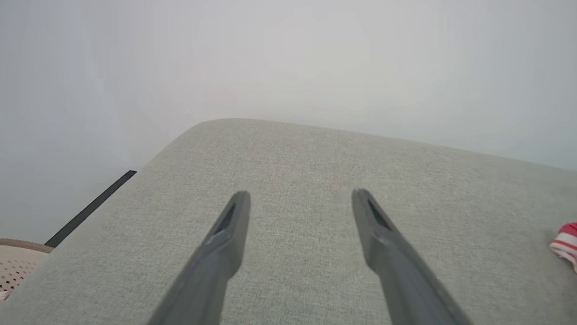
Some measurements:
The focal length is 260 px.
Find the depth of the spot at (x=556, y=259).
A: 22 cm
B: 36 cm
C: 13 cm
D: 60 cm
A: 22 cm
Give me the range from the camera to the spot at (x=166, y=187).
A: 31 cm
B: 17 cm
A: 31 cm
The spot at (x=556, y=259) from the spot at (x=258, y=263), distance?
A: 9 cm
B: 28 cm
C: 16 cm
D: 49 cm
B: 28 cm
